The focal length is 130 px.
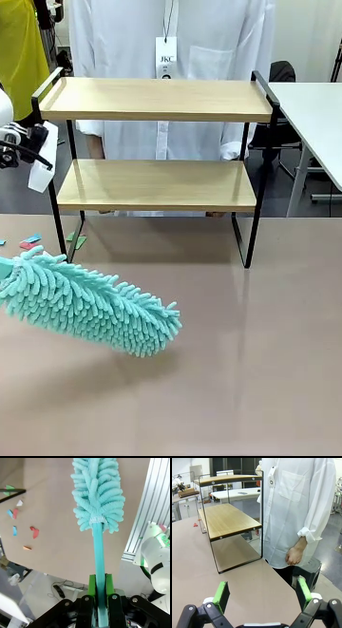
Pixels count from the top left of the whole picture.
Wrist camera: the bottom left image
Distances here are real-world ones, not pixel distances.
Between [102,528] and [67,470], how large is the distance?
31.4cm

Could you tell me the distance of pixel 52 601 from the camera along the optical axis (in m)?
2.540

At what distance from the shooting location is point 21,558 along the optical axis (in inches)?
24.29

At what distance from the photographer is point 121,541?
0.442m

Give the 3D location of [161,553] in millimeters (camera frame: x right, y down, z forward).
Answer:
(300, 39, 446)

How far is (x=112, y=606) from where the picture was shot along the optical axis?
92mm

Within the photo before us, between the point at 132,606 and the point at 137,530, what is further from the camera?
the point at 137,530

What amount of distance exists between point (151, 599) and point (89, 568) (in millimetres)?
1664

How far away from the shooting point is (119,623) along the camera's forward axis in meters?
0.071

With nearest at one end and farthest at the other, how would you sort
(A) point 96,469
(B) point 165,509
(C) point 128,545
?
(A) point 96,469 < (B) point 165,509 < (C) point 128,545

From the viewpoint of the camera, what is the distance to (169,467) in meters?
0.372

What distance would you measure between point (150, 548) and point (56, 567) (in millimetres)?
429

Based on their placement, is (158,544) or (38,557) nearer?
(158,544)

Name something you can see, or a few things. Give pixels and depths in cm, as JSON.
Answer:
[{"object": "duster", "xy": [98, 493], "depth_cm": 12.4}]

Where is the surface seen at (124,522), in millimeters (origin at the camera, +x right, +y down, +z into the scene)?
(127, -68, 403)

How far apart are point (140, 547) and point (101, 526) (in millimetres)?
530

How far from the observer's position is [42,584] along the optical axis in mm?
2268

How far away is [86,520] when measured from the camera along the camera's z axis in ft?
0.438
